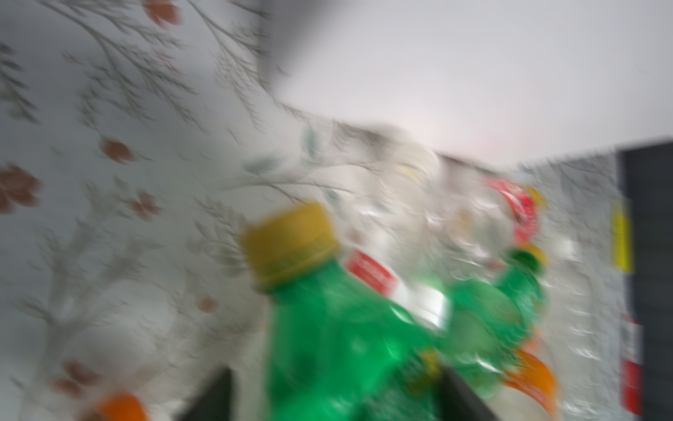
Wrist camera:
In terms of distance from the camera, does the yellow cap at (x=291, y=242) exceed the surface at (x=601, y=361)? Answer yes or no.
no
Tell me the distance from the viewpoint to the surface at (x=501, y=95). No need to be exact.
approximately 6 inches
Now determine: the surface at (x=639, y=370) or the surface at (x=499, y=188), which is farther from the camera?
the surface at (x=639, y=370)
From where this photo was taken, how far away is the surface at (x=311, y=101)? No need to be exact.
approximately 7 inches
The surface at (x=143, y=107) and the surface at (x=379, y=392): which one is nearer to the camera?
the surface at (x=379, y=392)
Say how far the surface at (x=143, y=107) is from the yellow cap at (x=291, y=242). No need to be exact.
approximately 5 inches
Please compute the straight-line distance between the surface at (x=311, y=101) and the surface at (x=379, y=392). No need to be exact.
approximately 6 inches
